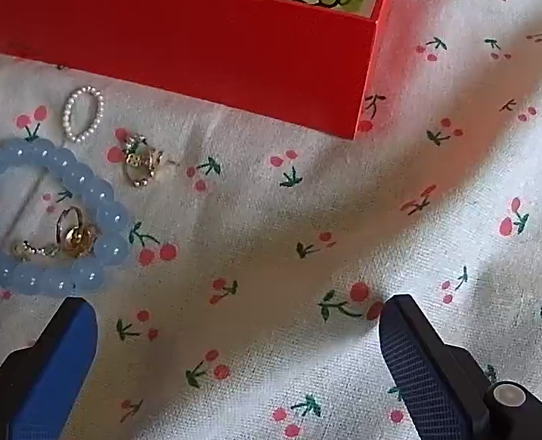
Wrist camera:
Input: Order point x=422, y=213 and point x=24, y=84 by distance to the camera: which is closest?
A. point x=24, y=84
B. point x=422, y=213
Output: B
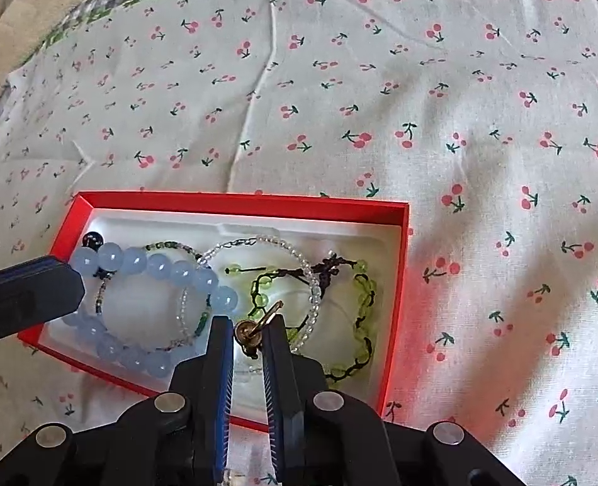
Input: Order point x=56, y=441 and point x=531, y=62 by distance to the camera: which is closest?
A. point x=56, y=441
B. point x=531, y=62
Output: A
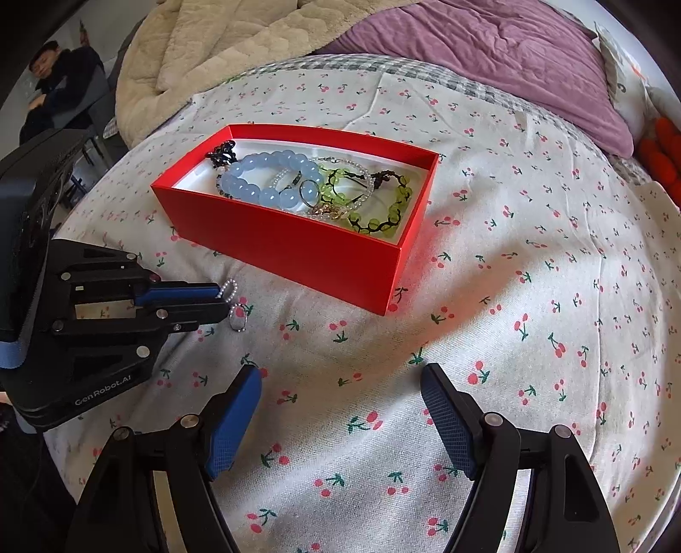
Input: Order point x=442, y=98 and point x=374, y=264 by distance to the camera: which is closest?
A. point x=374, y=264
B. point x=442, y=98
Output: A
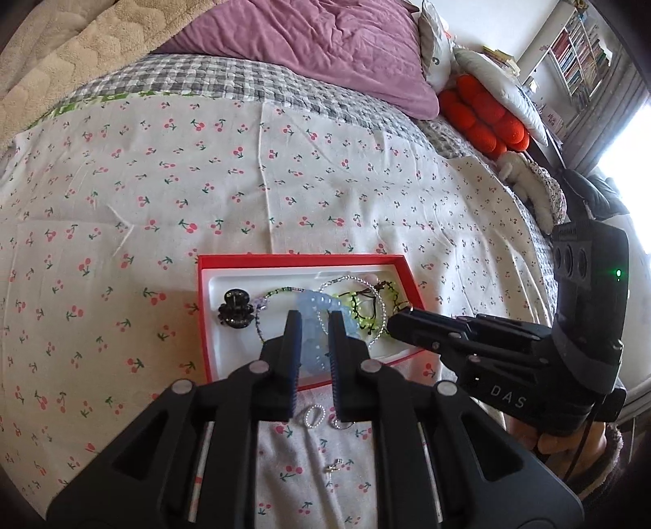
Input: Order point x=389, y=216 and point x=302, y=198 by distance to the camera: which is closest?
A. point x=389, y=216
B. point x=302, y=198
Output: B
